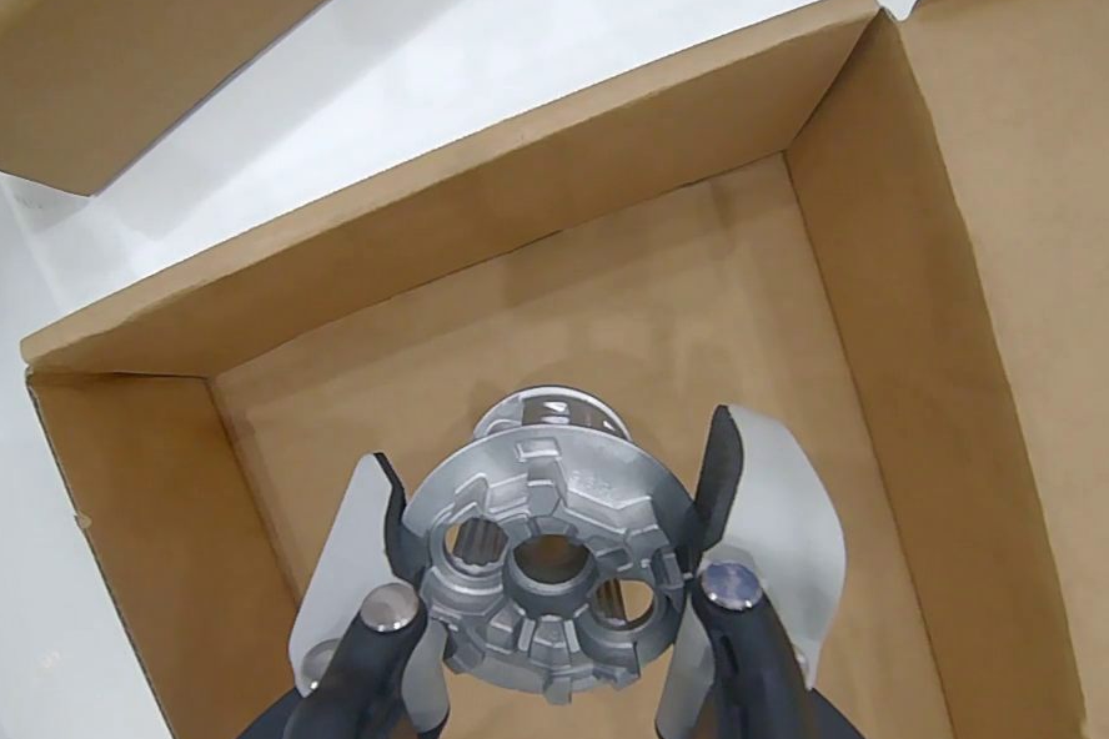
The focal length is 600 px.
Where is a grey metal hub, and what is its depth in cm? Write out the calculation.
Pixel: (551, 512)
Endpoints: (454, 454), (648, 662)
Size in the image = √((648 - 454)² + (662 - 454)²) = 284 px
Actual size ≈ 5.4 cm
Depth = focal length × actual size / size in the image = 600 × 5.4 / 284 = 11.4 cm
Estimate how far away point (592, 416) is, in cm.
13.5
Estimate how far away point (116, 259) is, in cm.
20.2
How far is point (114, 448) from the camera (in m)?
0.162
